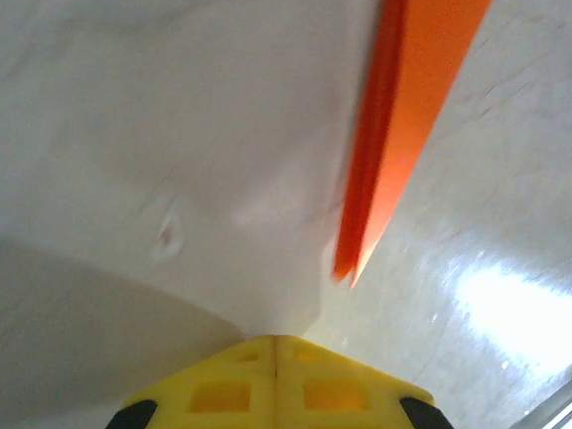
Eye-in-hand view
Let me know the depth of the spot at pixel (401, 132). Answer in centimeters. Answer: 9 cm
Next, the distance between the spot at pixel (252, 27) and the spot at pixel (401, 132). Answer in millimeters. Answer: 41 mm
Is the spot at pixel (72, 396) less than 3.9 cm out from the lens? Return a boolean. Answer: false
